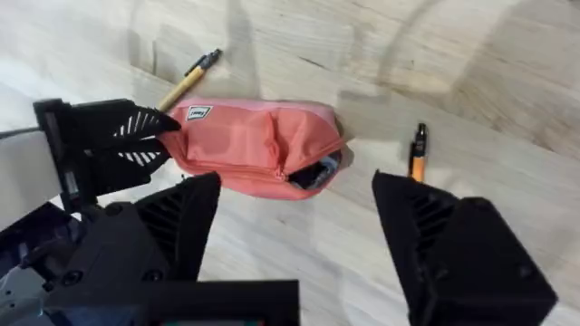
What distance is the orange pen from the camera at in inches?
=> Around 13.0 in.
As seen in the photo, which lies farther from the camera: the bag or the small white sewn tag?
=> The small white sewn tag is more distant.
